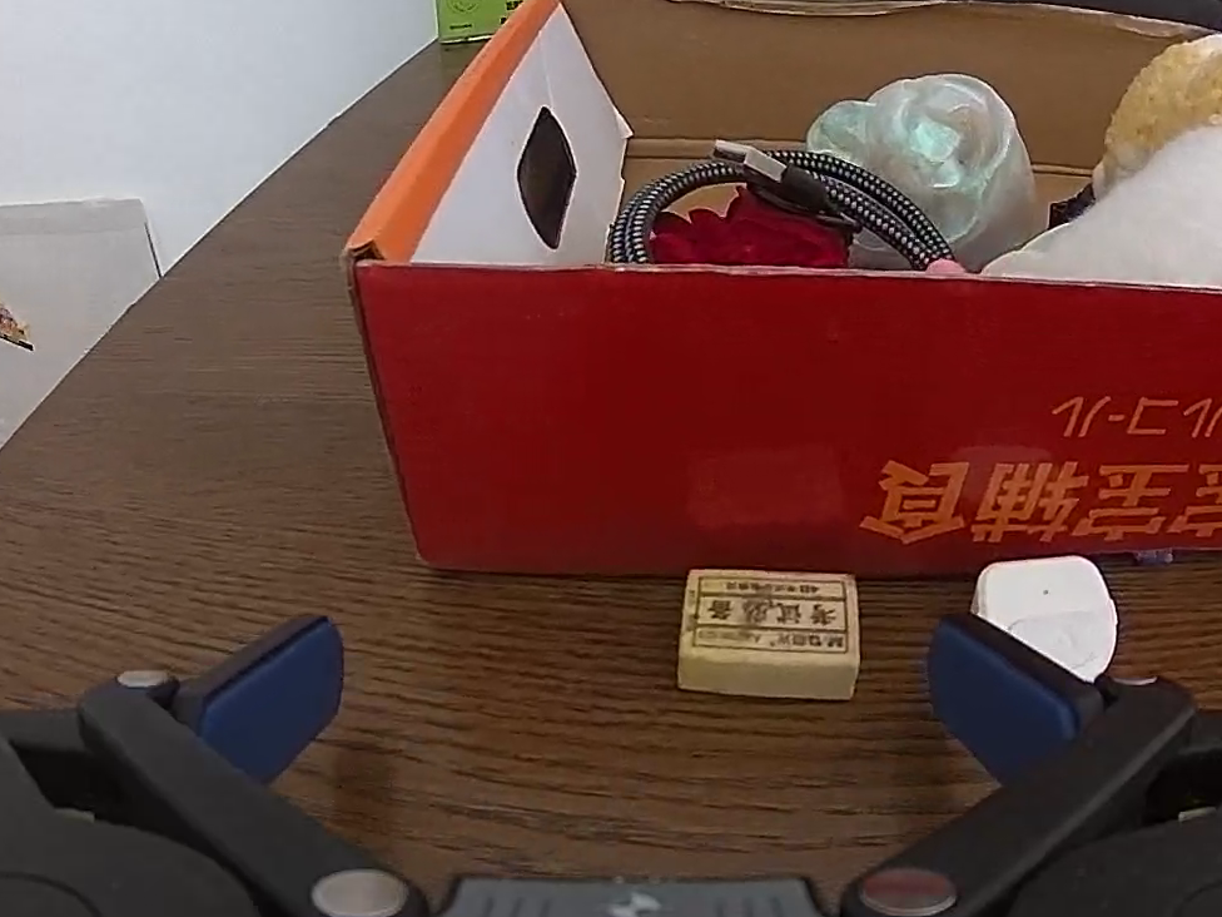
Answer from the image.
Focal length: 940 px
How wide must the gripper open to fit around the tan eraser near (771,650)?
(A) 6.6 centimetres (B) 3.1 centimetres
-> B
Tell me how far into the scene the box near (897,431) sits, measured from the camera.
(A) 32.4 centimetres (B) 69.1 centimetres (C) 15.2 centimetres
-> C
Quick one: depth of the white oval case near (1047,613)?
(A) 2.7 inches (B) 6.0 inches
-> B
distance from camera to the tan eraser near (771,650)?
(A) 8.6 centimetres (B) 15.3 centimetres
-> B
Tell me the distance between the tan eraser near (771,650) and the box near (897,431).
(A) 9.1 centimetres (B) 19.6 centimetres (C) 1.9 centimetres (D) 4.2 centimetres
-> D
